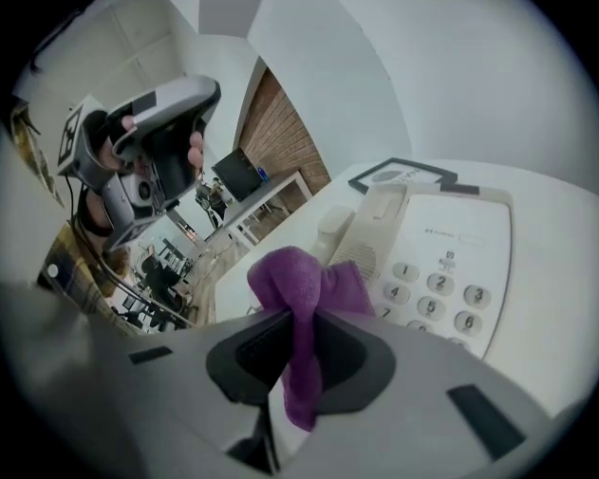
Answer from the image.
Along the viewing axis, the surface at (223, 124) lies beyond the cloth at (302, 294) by 1249 mm.
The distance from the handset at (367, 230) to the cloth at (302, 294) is 96 mm.
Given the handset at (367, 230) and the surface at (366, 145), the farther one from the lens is the surface at (366, 145).
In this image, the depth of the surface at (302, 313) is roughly 98 mm.
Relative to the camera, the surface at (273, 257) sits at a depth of 114 mm.
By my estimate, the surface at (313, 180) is 1207 mm from the camera.
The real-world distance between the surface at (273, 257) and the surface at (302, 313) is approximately 48 mm.
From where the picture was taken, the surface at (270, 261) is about 113 mm away.
